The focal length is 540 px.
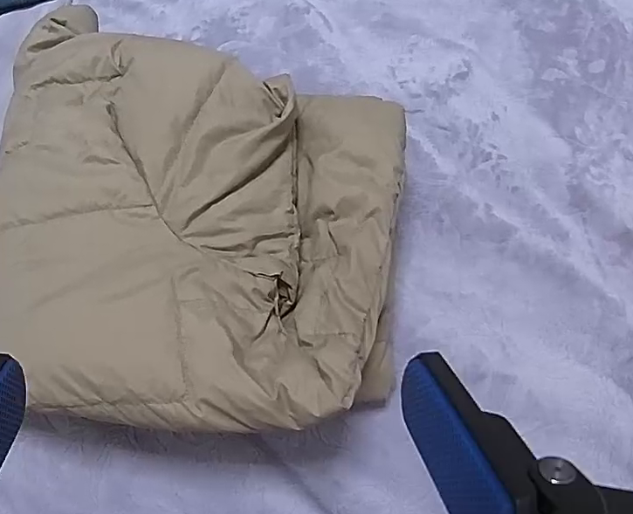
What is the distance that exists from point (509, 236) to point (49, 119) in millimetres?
372

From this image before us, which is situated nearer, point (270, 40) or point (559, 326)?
point (559, 326)

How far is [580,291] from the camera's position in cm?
40.1

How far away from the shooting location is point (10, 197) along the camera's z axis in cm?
33.3

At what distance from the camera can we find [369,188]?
0.343 meters

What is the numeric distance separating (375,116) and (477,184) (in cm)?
13.0

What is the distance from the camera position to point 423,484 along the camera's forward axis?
0.336 metres

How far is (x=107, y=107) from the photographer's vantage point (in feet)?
1.153

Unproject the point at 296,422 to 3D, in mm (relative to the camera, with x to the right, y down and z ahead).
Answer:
(-8, 84, 264)

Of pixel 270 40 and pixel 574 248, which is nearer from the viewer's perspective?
pixel 574 248

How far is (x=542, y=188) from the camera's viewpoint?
1.474 ft

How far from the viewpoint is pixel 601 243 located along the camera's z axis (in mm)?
422

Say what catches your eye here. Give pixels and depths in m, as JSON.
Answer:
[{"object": "folded jacket", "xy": [174, 232], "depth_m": 0.317}]

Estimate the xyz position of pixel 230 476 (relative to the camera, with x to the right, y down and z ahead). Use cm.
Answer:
(-5.2, 14.9, 34.0)

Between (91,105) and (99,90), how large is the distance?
0.067 feet

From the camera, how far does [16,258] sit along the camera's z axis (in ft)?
1.024

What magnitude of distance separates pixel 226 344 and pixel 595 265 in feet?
1.039

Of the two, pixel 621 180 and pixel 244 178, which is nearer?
pixel 244 178
